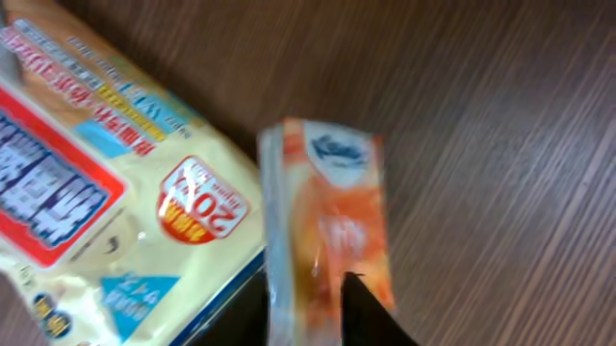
Q: What lateral offset separates the yellow snack bag located at (97, 211) from the gripper's fingertips, in meters? Round it.
A: Looks like 0.09 m to the left.
Q: From the fingertips, how far forward (along the gripper axis) is the yellow snack bag located at (97, 211), in meters? Round it.
A: The yellow snack bag located at (97, 211) is 0.04 m ahead.
